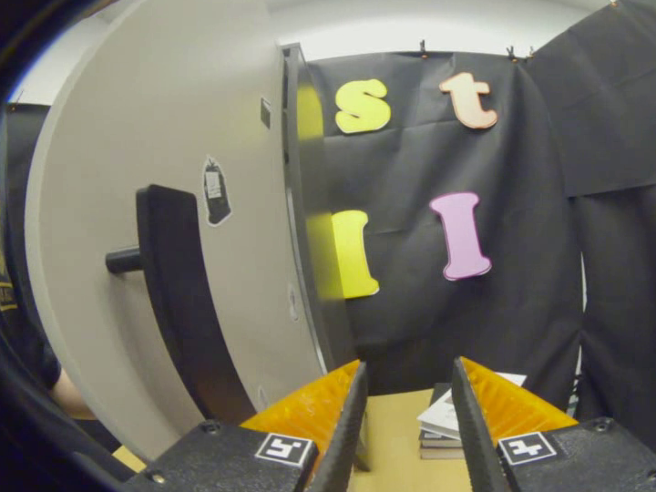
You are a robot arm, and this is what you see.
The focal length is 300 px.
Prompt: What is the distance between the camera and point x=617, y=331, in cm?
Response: About 49.3 cm.

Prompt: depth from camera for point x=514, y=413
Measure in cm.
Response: About 7.2 cm.

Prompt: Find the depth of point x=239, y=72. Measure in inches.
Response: About 10.0 in.

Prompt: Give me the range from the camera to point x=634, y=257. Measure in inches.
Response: About 17.6 in.

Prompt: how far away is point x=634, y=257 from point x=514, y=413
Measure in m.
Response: About 0.826 m.

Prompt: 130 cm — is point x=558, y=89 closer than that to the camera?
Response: Yes.

